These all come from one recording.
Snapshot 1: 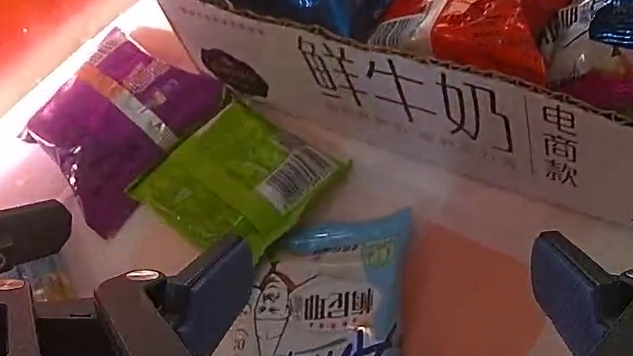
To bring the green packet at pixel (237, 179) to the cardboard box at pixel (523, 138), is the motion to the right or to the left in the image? Right.
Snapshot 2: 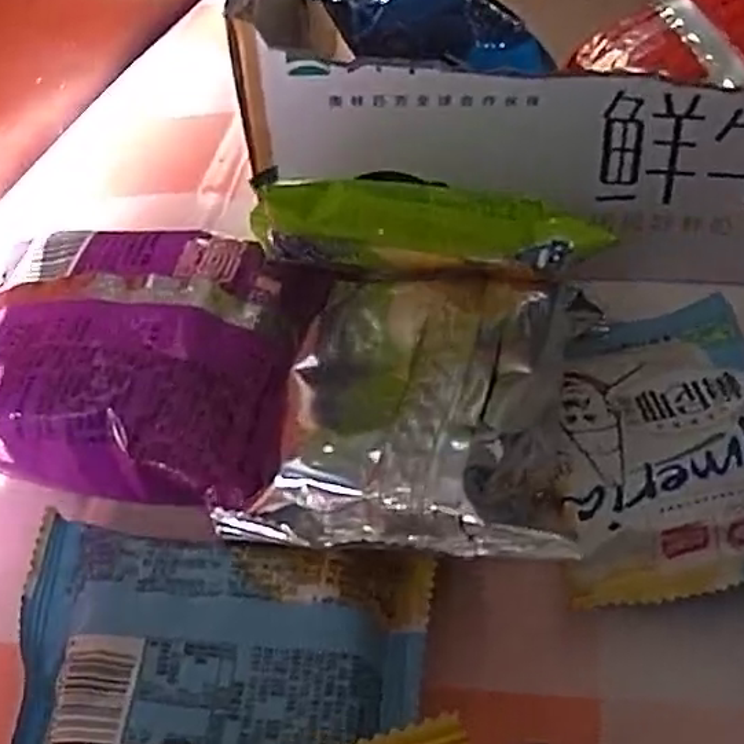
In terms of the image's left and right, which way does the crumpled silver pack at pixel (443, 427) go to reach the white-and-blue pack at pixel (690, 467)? Right.
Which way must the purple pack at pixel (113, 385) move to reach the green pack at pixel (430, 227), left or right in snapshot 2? Right.
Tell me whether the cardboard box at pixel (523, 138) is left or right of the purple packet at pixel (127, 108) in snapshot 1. Right.
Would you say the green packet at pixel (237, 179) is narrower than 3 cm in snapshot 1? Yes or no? No.
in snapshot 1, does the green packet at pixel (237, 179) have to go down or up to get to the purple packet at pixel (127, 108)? Up.
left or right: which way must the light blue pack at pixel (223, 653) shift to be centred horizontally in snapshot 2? Right.
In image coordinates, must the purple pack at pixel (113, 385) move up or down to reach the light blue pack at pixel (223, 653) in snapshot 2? Down.
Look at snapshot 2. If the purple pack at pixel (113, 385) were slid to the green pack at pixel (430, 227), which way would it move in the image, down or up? Up.
